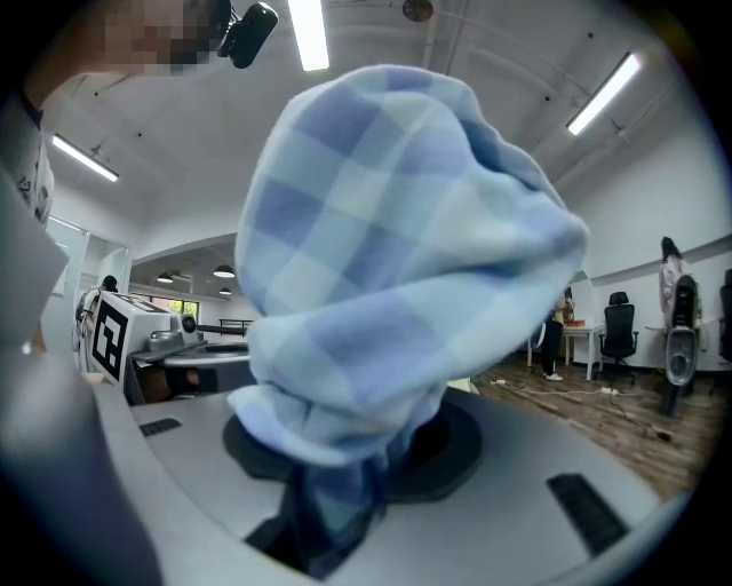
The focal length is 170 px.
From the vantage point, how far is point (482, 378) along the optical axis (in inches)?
86.82

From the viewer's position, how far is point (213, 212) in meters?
1.647

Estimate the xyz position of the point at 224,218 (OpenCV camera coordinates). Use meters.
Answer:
(-1.607, -0.877, 1.634)

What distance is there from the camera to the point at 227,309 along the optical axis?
5.243 m

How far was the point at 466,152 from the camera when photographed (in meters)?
0.046

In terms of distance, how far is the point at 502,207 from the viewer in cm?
4.8

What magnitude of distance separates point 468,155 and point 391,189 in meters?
0.032

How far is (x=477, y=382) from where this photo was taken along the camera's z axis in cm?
210.9

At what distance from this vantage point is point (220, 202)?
1.660 m

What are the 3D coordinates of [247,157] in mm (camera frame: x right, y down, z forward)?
(-1532, -1824, 1725)

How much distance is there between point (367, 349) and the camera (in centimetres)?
5.2

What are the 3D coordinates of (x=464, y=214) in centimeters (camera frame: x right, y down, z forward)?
(3.4, -2.6, 4.9)

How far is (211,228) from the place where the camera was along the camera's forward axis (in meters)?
1.624
